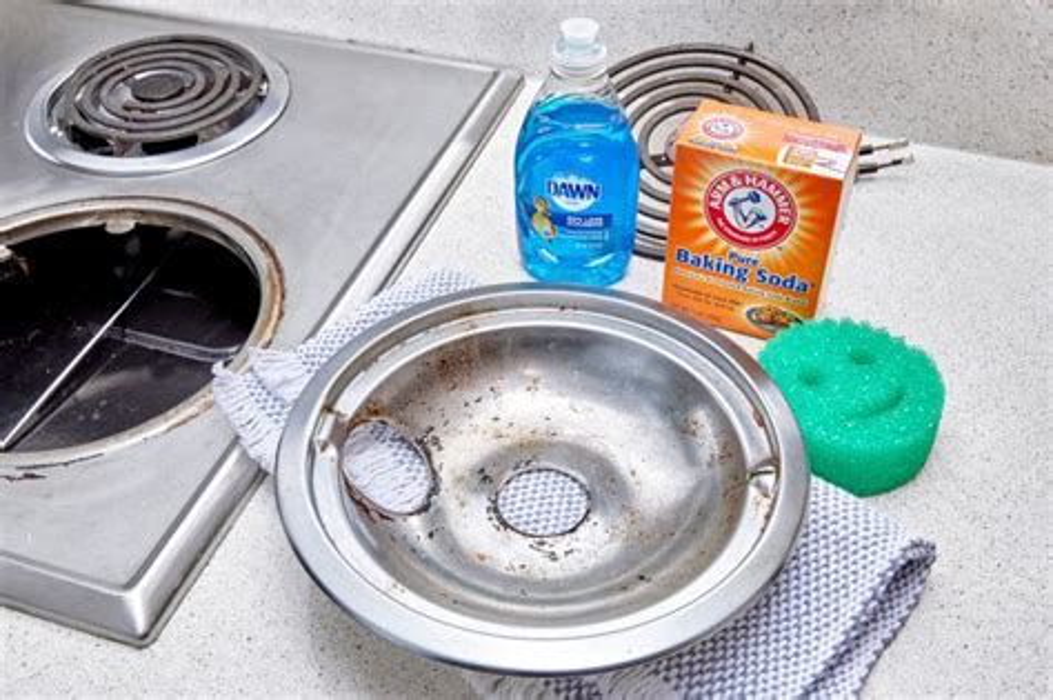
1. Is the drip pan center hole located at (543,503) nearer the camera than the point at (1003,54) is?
Yep
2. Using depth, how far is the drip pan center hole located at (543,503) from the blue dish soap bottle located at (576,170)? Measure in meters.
It's about 0.197 meters.
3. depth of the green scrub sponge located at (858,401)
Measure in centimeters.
88.1 centimeters from the camera.
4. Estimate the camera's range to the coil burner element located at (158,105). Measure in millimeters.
The depth is 1164 millimeters.
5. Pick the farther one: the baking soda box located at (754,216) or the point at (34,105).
It would be the point at (34,105).
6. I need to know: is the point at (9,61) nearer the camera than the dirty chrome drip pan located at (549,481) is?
Nope
